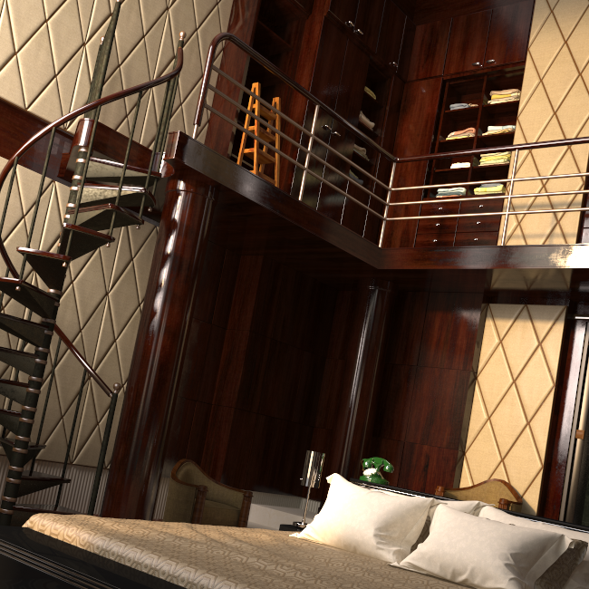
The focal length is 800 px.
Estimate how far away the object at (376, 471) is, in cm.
416.4
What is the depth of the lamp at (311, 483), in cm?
411.4
